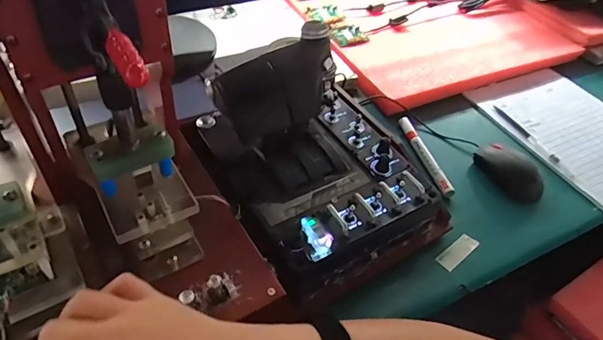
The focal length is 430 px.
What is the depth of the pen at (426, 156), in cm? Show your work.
Opposite edges: (400, 118), (451, 195)
Physical span across the line of sight ≈ 12.5 cm
Apparent span = √((451 − 400)² + (195 − 118)²) = 92 px
Distance from the camera = focal length × physical span ÷ apparent span = 430 × 12.5 ÷ 92 = 58.4 cm
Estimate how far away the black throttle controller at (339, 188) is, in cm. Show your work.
Opposite edges: (219, 63), (355, 288)
Physical span across the line of sight ≈ 28.8 cm
Apparent span = √((355 − 219)² + (288 − 63)²) = 263 px
Distance from the camera = focal length × physical span ÷ apparent span = 430 × 28.8 ÷ 263 = 47.1 cm
